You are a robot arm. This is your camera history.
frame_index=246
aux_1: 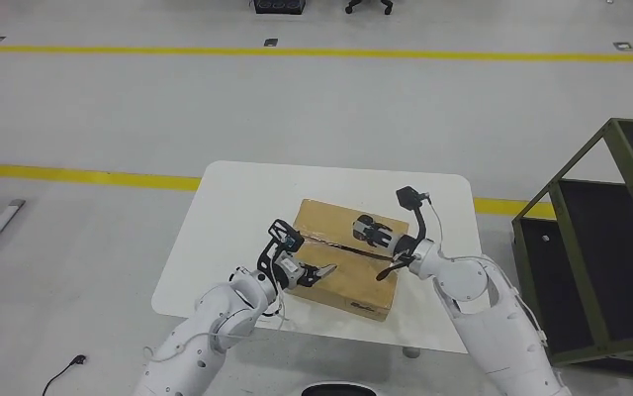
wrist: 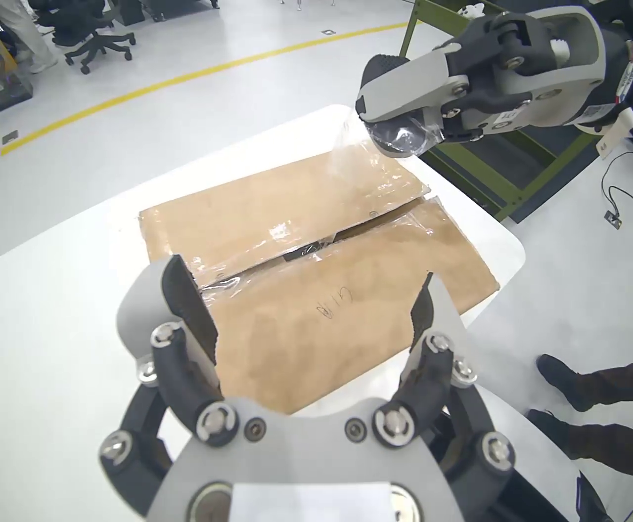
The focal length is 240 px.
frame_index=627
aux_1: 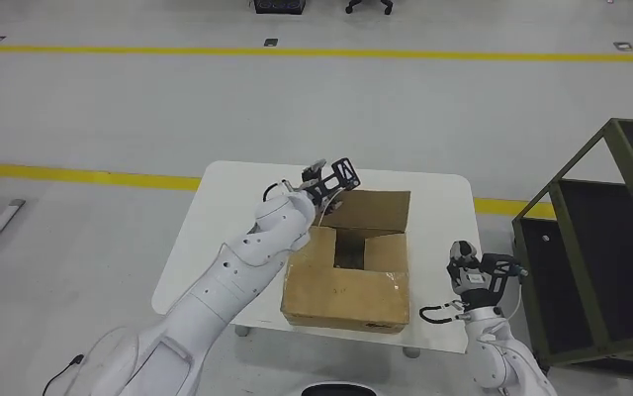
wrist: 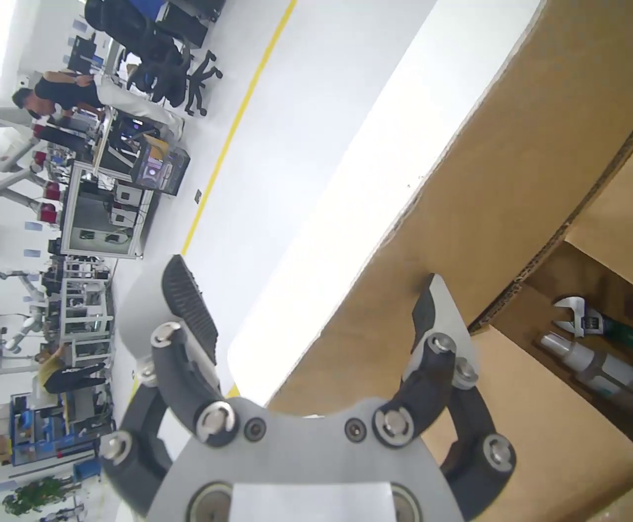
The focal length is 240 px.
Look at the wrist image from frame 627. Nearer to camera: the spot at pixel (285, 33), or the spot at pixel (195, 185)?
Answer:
Between the spot at pixel (285, 33) and the spot at pixel (195, 185), the one that comes first in depth is the spot at pixel (285, 33).
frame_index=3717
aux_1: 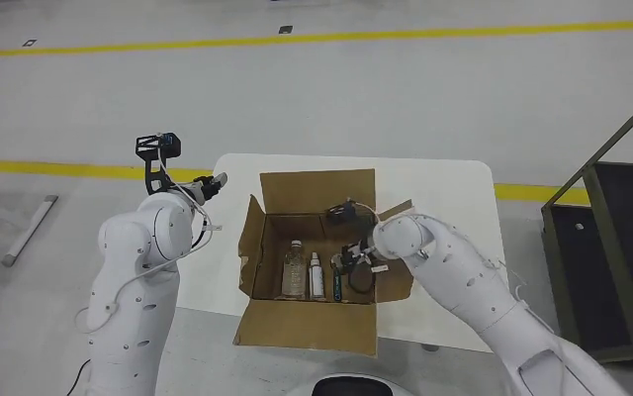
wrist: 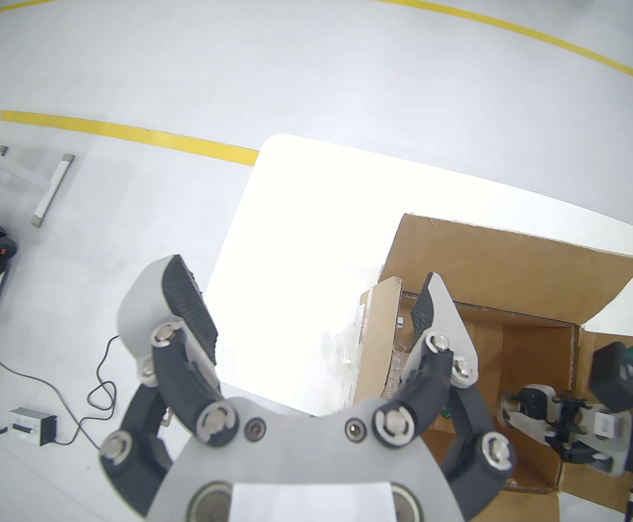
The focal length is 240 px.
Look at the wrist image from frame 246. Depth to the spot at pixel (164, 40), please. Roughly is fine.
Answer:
Measured from the camera, the spot at pixel (164, 40) is 205 cm away.
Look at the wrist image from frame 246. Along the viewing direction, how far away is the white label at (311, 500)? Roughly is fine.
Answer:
From the lens, the white label at (311, 500) is about 5 cm away.
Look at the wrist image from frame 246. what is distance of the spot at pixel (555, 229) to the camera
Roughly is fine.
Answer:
The distance between the camera and the spot at pixel (555, 229) comes out to 127 cm.
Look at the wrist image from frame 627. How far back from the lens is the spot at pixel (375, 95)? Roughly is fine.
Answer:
The spot at pixel (375, 95) sits 110 cm from the camera.
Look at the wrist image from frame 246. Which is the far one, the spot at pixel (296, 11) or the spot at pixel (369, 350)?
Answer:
In terms of distance to the camera, between the spot at pixel (296, 11) and the spot at pixel (369, 350) the larger belongs to the spot at pixel (296, 11).
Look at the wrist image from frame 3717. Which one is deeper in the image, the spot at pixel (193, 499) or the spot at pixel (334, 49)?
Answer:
Of the spot at pixel (334, 49) and the spot at pixel (193, 499), the one sitting further away is the spot at pixel (334, 49).
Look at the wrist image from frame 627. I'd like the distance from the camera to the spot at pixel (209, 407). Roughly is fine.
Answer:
Relative to the camera, the spot at pixel (209, 407) sits at a depth of 6 cm.
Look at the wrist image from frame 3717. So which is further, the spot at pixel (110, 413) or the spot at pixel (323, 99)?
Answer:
Between the spot at pixel (110, 413) and the spot at pixel (323, 99), the greater distance from the camera belongs to the spot at pixel (323, 99).
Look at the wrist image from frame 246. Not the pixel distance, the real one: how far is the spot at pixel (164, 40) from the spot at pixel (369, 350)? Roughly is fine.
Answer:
Between the spot at pixel (164, 40) and the spot at pixel (369, 350), the distance is 318 cm.
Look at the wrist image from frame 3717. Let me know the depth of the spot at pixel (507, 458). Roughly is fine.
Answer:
The spot at pixel (507, 458) has a depth from the camera of 6 cm.
